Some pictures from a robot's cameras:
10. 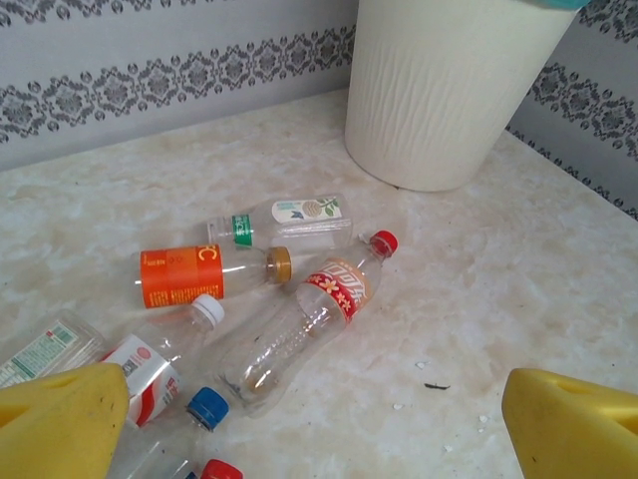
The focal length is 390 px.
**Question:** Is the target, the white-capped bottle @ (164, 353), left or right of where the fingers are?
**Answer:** Left

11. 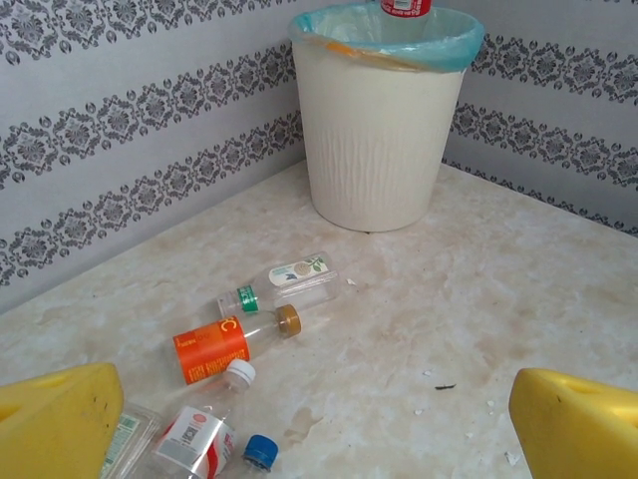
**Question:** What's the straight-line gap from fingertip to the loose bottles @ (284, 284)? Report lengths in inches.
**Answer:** Around 16.5 in

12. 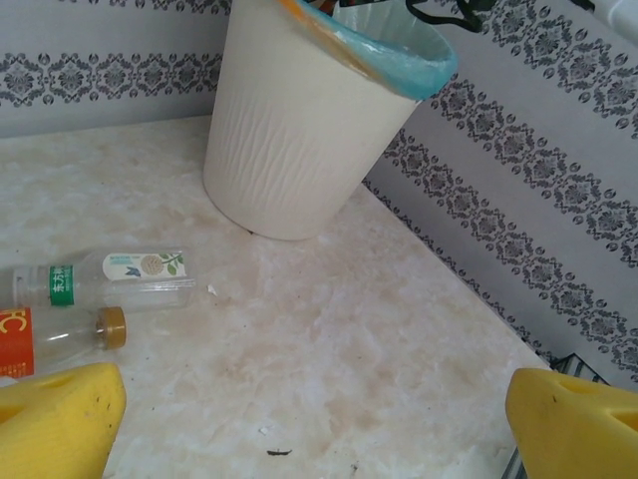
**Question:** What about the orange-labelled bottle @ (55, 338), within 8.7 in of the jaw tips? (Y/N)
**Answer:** N

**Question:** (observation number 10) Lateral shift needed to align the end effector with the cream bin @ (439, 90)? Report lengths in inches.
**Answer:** Right 5.5 in

